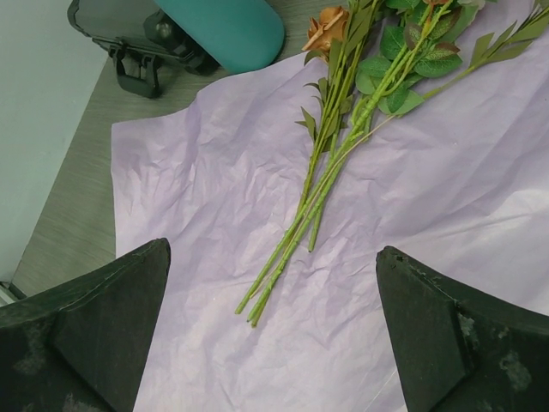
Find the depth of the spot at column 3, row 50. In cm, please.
Approximately 68.6 cm.
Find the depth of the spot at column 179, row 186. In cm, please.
Approximately 51.2 cm.
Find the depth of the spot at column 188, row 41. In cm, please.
Approximately 49.5 cm.
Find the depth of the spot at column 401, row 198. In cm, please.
Approximately 33.5 cm.
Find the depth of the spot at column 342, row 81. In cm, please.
Approximately 38.2 cm.
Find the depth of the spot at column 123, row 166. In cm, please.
Approximately 54.3 cm.
